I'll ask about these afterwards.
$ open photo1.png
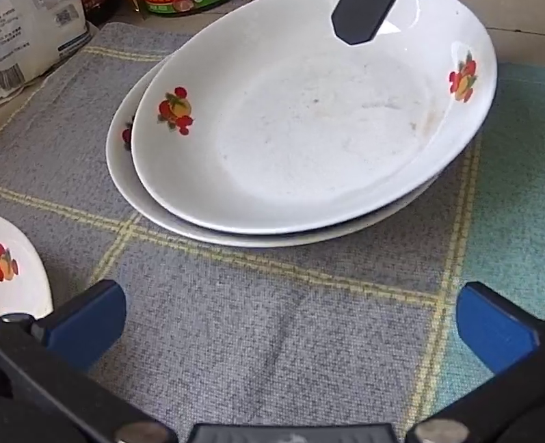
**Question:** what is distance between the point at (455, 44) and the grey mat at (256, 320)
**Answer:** 0.153m

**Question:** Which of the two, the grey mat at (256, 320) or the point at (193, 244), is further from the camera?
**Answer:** The point at (193, 244)

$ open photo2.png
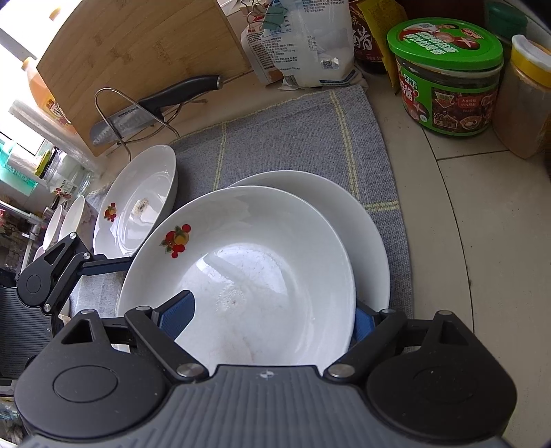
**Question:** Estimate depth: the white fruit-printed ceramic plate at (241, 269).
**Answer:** 0.172m

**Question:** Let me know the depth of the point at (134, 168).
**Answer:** 0.337m

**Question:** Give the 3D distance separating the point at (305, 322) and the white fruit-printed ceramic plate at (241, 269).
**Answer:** 0.058m

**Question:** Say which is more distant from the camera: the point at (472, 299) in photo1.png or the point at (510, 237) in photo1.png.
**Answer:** The point at (510, 237) in photo1.png

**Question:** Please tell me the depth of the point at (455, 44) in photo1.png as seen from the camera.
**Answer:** 0.217m

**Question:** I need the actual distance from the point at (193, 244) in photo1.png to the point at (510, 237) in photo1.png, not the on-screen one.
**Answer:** 0.143m

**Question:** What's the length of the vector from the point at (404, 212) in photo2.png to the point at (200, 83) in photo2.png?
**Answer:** 0.256m

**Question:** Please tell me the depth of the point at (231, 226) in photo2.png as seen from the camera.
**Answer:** 0.179m

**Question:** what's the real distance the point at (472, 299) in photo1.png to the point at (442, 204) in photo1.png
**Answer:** 0.114m

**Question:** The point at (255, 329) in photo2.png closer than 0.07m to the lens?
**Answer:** No

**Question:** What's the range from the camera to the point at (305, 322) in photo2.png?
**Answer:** 0.137m

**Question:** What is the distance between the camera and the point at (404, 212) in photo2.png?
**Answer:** 0.163m

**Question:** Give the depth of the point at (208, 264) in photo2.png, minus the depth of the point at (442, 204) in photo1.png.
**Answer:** -0.041m

